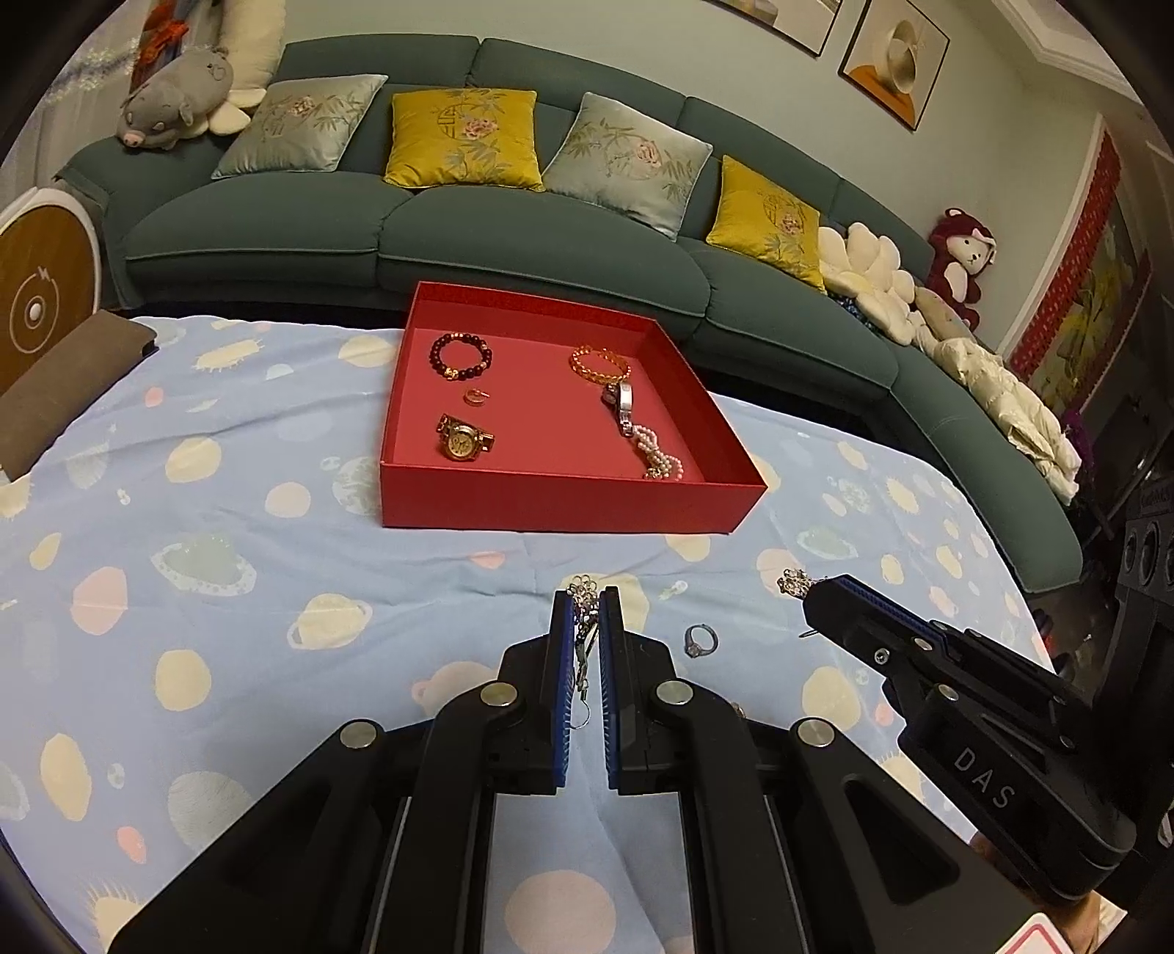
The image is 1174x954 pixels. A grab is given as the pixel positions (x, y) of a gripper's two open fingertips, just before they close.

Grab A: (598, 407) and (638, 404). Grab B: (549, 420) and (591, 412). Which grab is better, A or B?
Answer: A

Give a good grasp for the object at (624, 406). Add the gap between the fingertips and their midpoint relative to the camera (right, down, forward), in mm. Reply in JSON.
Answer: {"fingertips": [[592, 397], [639, 402]], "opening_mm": 45, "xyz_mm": [23, -80, 385]}

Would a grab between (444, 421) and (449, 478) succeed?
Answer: No

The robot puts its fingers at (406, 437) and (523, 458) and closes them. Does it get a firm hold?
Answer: Yes

